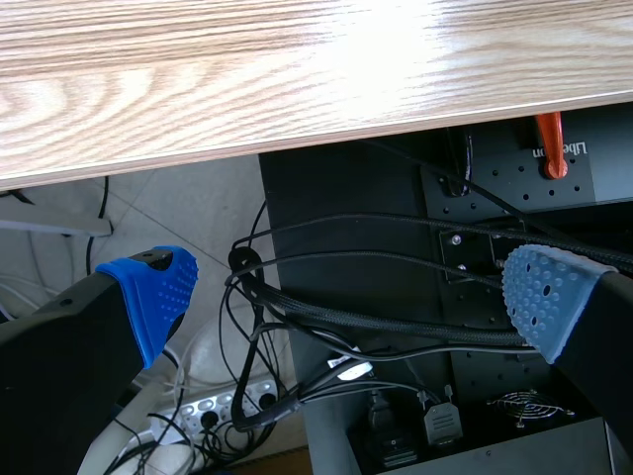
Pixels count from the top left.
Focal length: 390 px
### Determine whether the point at x=484, y=110 is positioned at a distance of less than 0.1m from the camera. Yes or no?
No

### The point at x=274, y=333 is less than 0.4m from camera, true? Yes or no?
No

### Need to know the nearer one: the point at x=538, y=382 or the point at x=183, y=36.
The point at x=183, y=36

### what's the real distance the point at x=484, y=110 to the point at x=52, y=50
Around 0.174m

### Check whether the point at x=255, y=284 lies at a greater depth than the point at x=52, y=50. Yes or no?
Yes

### The point at x=183, y=36 and the point at x=538, y=382: distance?
Around 0.433m

### So how far away from us is the point at x=404, y=370 in this picture?
Around 0.389m

